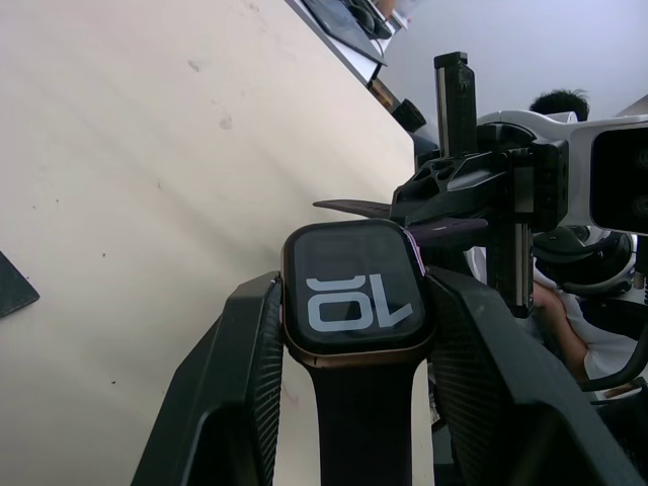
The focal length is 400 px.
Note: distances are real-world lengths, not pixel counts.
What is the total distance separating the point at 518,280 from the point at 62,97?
0.229 metres

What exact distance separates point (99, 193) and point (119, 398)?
3.57 inches

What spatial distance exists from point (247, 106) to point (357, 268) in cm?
26.3

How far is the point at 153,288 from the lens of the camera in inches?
6.68

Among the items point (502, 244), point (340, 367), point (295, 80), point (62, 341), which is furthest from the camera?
point (295, 80)

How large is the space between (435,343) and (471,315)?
0.061 feet

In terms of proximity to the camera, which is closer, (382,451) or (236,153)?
(382,451)

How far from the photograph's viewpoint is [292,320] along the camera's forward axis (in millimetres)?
88

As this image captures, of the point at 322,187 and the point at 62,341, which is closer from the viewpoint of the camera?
the point at 62,341

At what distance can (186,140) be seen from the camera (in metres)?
0.243

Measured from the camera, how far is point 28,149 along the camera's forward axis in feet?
0.546

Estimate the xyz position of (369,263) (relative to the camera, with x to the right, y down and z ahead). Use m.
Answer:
(0.013, 0.005, 0.099)

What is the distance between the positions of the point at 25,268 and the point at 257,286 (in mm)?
99

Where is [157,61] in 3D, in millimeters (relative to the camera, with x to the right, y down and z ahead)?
(-107, -124, 269)

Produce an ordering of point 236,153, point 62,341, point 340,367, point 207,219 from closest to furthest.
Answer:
point 340,367, point 62,341, point 207,219, point 236,153

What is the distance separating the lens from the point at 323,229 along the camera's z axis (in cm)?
10.8

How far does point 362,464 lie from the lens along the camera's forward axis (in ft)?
0.303

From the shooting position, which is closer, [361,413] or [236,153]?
[361,413]

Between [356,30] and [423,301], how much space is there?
100.3cm

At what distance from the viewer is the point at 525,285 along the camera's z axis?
171 millimetres

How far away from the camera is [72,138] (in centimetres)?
18.5

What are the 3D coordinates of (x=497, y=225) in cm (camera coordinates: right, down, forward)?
(7.4, -0.8, 16.2)

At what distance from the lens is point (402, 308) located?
0.290ft
